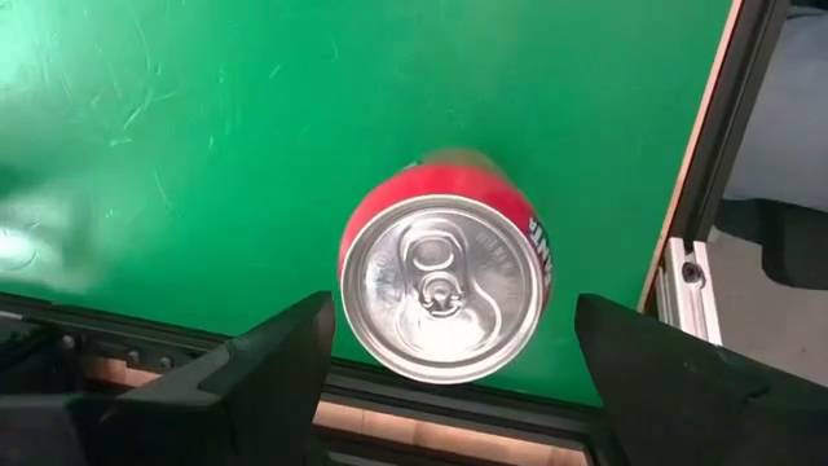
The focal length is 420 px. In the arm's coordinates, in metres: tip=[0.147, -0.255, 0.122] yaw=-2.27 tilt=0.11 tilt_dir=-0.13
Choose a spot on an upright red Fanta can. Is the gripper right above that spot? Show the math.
Upright red Fanta can: at (445, 288)
Where the gripper would land: (456, 304)
Offset right in the image ≈ -0.003 m
Offset up in the image ≈ 0.005 m
Image right, in the arm's axes = (cos(yaw), sin(yaw)) = (cos(-2.27), sin(-2.27)) = (-0.644, -0.765)
Image up, in the arm's axes = (-sin(yaw), cos(yaw)) = (0.765, -0.644)
Move = offset right × image right + offset up × image up = -0.003 × (-0.644, -0.765) + 0.005 × (0.765, -0.644) = (0.006, -0.001) m
Target = tip + move = (0.147, -0.255) + (0.006, -0.001) = (0.153, -0.256) m
Length of the move = √(0.006² + (-0.001)²) = 0.006 m
Lined up (within 0.02 m)? 0.006 < 0.02, so yes
